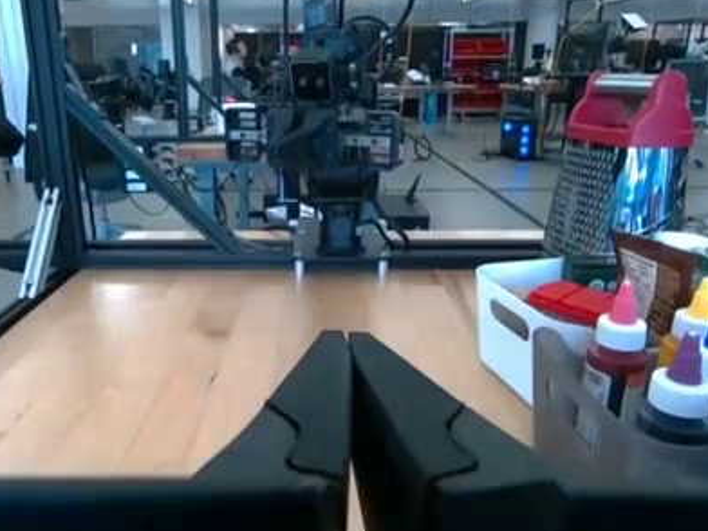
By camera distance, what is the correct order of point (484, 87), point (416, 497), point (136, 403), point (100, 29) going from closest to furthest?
point (416, 497), point (136, 403), point (100, 29), point (484, 87)

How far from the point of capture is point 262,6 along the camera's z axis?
4134mm

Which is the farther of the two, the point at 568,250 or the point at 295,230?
the point at 295,230

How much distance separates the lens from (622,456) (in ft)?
1.02

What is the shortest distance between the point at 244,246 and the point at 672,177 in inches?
19.27

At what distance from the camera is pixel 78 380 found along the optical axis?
19.00 inches

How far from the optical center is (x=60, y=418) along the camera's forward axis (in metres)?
0.43

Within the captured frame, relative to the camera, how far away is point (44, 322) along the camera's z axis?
1.930 feet

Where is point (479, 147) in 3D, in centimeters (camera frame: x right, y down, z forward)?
(105.1, -101.0, 511.8)

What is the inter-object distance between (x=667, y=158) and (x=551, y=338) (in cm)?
30.1

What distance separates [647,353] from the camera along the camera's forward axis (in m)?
0.38

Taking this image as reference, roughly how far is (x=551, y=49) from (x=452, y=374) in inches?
198.86

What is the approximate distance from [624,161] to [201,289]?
0.47 meters

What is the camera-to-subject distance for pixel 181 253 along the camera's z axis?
76.0cm

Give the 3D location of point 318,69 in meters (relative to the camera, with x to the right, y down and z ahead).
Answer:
(-0.036, -0.193, 0.575)

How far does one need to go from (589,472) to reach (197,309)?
0.42m

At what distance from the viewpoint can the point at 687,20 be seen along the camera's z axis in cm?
467.8

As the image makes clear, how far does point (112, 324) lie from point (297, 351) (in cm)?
20.1

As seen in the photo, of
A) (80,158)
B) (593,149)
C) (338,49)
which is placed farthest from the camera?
(80,158)

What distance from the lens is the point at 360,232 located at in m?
0.78

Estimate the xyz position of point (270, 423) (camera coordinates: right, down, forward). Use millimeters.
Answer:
(-10, 19, 70)

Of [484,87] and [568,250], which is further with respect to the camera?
[484,87]

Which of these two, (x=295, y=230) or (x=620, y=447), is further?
(x=295, y=230)
